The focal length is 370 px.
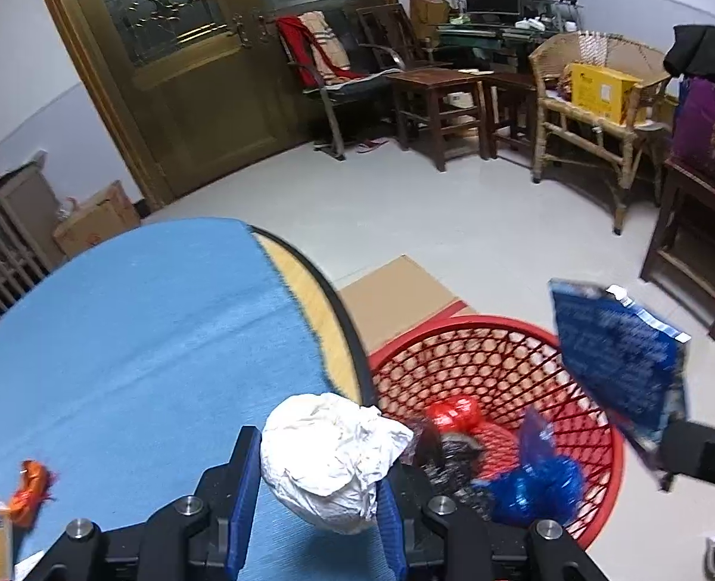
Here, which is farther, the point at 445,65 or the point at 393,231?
the point at 445,65

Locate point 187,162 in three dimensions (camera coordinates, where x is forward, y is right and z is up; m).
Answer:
(2.329, -1.176, 0.965)

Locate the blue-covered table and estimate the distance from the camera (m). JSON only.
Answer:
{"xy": [120, 363], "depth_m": 0.322}

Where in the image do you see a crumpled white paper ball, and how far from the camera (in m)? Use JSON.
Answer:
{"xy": [332, 462], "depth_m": 0.100}

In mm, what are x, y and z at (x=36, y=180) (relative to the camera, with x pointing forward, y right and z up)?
(1599, -1995, 819)

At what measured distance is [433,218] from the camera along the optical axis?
153.6cm

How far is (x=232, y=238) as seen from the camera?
1.486 feet

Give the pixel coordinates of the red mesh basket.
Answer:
(482, 345)

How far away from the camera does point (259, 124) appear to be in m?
2.418

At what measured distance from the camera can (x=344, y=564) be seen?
0.163 metres

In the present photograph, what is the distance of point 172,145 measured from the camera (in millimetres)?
2198

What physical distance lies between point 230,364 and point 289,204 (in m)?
1.688

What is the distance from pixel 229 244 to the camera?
443 millimetres

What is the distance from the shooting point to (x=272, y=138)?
2.527 meters

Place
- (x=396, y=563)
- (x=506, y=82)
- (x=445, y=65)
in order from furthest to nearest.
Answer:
(x=445, y=65) → (x=506, y=82) → (x=396, y=563)

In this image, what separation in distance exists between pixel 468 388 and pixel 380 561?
24.6cm

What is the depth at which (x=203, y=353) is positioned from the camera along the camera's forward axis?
30.8 cm

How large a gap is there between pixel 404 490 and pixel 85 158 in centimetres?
273.1

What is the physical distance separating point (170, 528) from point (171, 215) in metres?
2.510

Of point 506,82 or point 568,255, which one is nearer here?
point 568,255

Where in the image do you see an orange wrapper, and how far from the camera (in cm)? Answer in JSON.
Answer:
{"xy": [30, 485], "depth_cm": 19.2}
